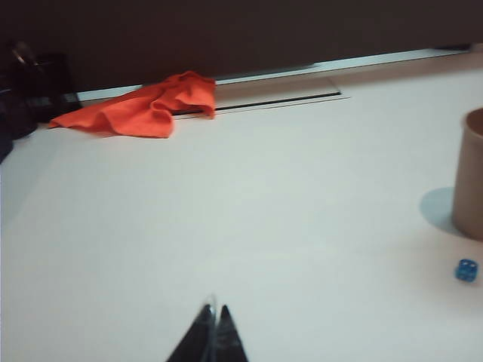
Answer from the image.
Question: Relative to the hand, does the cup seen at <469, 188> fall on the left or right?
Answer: Right

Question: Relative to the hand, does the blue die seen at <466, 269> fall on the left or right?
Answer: Right

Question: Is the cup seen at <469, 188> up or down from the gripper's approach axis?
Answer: Down

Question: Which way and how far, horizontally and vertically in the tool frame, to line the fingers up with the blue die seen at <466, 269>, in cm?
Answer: Right: 16.5 centimeters and down: 9.6 centimeters

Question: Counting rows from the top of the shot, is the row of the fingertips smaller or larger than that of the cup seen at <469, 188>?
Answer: Larger

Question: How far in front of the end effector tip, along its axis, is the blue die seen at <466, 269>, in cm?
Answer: Approximately 12.3 centimeters

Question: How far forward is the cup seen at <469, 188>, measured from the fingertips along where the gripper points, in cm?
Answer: Approximately 17.0 centimeters

